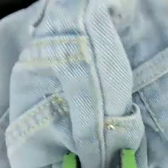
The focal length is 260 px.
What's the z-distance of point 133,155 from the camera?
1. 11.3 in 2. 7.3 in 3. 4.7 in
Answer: 3
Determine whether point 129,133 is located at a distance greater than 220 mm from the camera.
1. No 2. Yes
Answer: 1
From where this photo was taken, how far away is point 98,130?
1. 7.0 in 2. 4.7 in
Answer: 2
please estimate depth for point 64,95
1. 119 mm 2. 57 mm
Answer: 1
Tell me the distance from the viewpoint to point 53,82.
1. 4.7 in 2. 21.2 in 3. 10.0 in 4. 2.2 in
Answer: 1
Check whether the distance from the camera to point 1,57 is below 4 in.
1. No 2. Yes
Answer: 1
